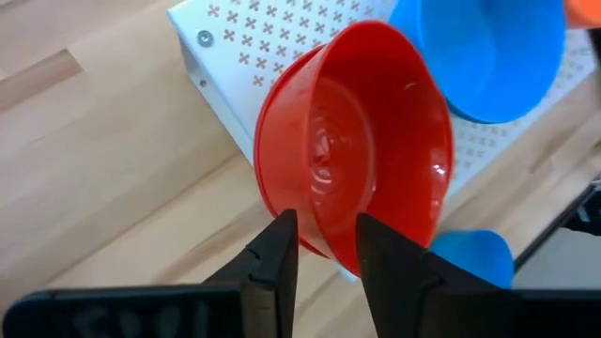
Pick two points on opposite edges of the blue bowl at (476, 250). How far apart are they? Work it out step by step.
Physical size ≈ 10.2 cm
Edge pixels: (444, 233), (513, 268)
Size in pixels = √((513 − 444)² + (268 − 233)²) = 77 px
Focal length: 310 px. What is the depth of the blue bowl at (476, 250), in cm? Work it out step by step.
Depth = focal length × physical size / size in pixels = 310 × 10.2 / 77 = 41.1 cm
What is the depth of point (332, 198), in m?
0.18
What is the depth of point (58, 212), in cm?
27.5
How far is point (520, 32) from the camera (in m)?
0.22
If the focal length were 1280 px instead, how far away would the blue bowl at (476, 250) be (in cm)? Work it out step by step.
Depth = focal length × physical size / size in pixels = 1280 × 10.2 / 77 = 169.6 cm
